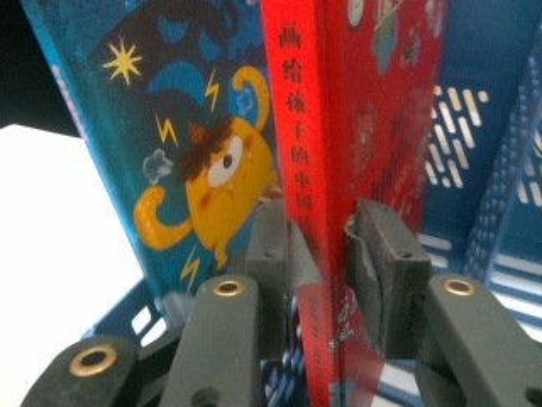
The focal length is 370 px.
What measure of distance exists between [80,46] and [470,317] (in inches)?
5.81

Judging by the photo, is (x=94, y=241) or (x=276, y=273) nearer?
(x=276, y=273)

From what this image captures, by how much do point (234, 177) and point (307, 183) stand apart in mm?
142

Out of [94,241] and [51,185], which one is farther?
[51,185]

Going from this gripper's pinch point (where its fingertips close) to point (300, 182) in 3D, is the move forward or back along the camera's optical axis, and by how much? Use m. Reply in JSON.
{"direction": "back", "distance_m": 0.022}

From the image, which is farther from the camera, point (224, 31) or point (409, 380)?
point (409, 380)

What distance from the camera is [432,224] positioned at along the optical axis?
342 millimetres

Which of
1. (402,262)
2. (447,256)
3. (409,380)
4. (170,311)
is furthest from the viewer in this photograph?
(447,256)

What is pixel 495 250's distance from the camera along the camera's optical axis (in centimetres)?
17.7

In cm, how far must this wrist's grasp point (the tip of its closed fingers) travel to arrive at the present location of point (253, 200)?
14.0

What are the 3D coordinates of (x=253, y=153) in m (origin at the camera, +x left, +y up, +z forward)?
(0.011, 0.032, 0.237)

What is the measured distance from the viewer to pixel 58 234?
1.246 feet

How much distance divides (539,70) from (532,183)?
0.134 meters

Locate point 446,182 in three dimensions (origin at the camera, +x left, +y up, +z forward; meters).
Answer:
(-0.153, 0.018, 0.314)

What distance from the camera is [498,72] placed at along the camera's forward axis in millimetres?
251

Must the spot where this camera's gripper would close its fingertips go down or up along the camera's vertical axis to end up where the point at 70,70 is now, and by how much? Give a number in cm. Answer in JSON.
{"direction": "up", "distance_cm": 5.4}

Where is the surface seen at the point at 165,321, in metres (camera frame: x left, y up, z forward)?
(0.060, -0.067, 0.212)

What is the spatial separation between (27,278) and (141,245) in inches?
8.66

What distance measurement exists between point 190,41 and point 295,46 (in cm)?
11.8

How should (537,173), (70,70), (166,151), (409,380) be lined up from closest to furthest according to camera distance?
(70,70), (166,151), (409,380), (537,173)

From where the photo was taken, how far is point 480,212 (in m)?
0.276

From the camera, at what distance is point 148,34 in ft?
0.513

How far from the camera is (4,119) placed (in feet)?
4.198

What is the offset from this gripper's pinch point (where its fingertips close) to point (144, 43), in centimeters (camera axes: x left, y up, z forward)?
(6.7, 7.4, 4.4)

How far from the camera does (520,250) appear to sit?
30.9 cm

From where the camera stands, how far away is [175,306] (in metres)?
0.207

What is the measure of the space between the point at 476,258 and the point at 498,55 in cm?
14.1
